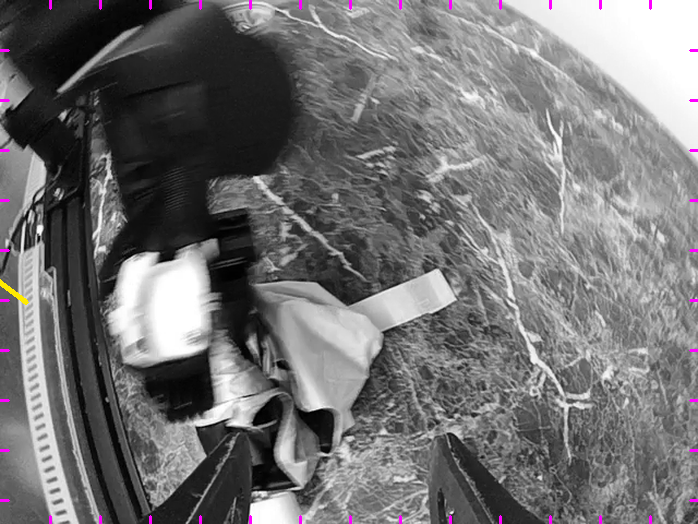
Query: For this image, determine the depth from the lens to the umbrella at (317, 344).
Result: 24.5 centimeters
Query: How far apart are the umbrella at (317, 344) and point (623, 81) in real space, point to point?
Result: 56.9 centimeters
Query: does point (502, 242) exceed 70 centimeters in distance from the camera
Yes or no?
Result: no
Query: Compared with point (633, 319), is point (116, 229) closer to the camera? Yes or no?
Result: no
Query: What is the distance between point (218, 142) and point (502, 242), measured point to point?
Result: 25.6 centimeters
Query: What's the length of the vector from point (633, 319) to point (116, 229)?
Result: 51.9 centimeters
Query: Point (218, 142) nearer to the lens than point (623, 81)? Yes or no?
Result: yes
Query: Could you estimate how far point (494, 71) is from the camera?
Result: 40.7 centimeters
